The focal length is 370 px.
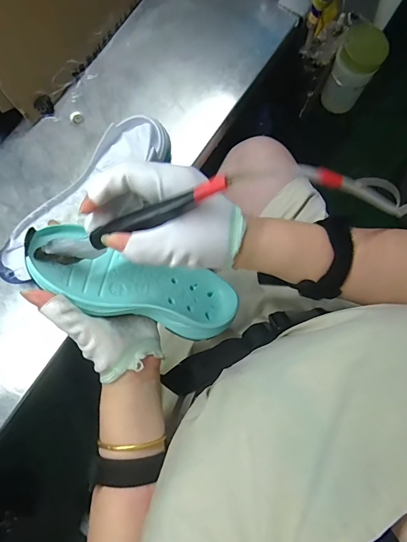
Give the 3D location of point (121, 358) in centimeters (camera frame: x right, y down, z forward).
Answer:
(-6.9, 7.4, 31.2)

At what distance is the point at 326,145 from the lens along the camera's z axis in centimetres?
128.1

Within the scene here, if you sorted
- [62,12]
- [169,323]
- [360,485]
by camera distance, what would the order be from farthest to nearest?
[62,12] → [169,323] → [360,485]

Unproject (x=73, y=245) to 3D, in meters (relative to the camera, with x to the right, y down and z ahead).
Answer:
(-0.101, -0.020, 0.288)

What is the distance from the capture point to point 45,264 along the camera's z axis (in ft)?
0.99

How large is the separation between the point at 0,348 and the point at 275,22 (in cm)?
60.8

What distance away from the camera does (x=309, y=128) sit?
1.31 meters

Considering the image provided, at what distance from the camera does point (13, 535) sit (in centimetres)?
94.3

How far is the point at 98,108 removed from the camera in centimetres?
52.6

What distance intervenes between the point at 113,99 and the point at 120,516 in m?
0.50

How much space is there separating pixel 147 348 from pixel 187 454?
109mm

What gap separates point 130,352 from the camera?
1.047 feet

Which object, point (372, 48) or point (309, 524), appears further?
point (372, 48)

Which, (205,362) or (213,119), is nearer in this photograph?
(205,362)

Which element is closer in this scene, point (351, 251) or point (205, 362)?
point (351, 251)

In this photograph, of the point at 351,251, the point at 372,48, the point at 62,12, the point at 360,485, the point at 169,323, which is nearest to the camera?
the point at 360,485

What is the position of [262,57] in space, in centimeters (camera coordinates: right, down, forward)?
(8.7, -31.5, 54.8)

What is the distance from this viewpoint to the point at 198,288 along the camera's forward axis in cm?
37.7

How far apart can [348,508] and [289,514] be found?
0.097ft

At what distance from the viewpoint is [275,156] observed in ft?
1.83

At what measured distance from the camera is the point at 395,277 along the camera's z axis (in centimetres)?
28.7

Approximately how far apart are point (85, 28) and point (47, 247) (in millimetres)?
369

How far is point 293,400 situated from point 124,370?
148 millimetres
